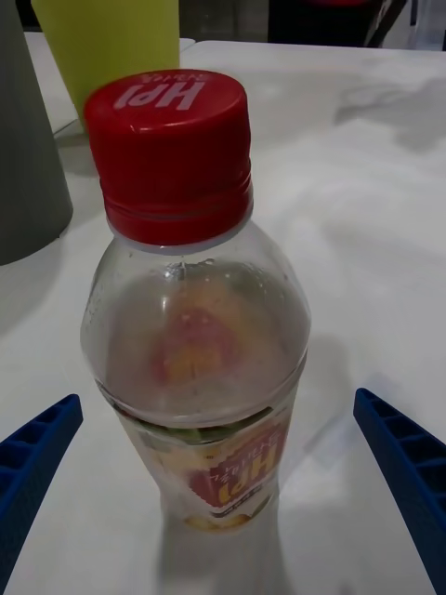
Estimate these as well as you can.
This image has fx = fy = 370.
[request] In this picture, how far from the camera is the spot at pixel x=353, y=396? A rough figure will do.
[reply] 10 inches or so.
[request] Please tell me whether the spot at pixel x=413, y=26 or the spot at pixel x=66, y=318 is farther from the camera.
[reply] It's the spot at pixel x=413, y=26.
[request] So which is further, the spot at pixel x=75, y=151 or the spot at pixel x=316, y=443?
[reply] That's the spot at pixel x=75, y=151.
